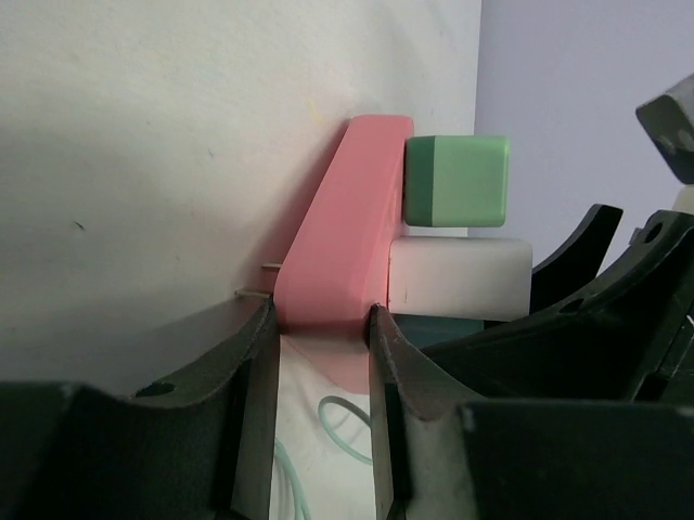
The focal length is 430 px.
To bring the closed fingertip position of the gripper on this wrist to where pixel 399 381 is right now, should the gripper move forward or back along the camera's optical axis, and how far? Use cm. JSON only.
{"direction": "back", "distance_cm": 6.9}

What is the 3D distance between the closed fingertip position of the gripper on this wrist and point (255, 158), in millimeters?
63

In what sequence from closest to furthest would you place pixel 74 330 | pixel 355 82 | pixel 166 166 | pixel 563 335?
pixel 74 330 → pixel 166 166 → pixel 563 335 → pixel 355 82

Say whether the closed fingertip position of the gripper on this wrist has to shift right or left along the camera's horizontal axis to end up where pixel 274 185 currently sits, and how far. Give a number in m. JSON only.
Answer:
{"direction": "left", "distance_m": 0.022}

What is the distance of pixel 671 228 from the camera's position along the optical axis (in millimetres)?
125

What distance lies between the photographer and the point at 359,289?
13.6cm

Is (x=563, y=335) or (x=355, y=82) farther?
(x=355, y=82)

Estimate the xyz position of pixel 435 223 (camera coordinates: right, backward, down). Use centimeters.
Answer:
(4.1, -19.5, -1.8)

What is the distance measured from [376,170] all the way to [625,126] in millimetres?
546

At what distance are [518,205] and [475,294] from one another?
1.685ft

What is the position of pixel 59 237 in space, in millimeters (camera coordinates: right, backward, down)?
(-65, -96, -6)

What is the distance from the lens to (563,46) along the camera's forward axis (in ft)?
1.912

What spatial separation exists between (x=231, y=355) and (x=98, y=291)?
40mm

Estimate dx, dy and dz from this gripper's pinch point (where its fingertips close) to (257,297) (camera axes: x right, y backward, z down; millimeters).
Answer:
(-28, -16, -4)

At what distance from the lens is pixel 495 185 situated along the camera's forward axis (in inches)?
7.35

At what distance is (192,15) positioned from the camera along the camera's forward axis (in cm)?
12.5

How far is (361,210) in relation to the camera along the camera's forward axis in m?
0.162

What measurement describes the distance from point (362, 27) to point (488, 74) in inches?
18.60

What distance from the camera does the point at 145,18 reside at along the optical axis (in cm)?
11.1

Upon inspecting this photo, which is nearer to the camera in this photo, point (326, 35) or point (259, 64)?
point (259, 64)

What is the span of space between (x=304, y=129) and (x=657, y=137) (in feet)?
0.510

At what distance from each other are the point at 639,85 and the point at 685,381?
0.574 meters

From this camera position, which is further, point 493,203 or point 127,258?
point 493,203

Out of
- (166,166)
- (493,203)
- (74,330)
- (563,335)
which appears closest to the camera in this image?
(74,330)

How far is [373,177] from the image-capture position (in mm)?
177

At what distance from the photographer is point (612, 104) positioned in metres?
0.566

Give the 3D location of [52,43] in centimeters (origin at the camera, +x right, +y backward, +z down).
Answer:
(-6.3, -9.1, -4.8)
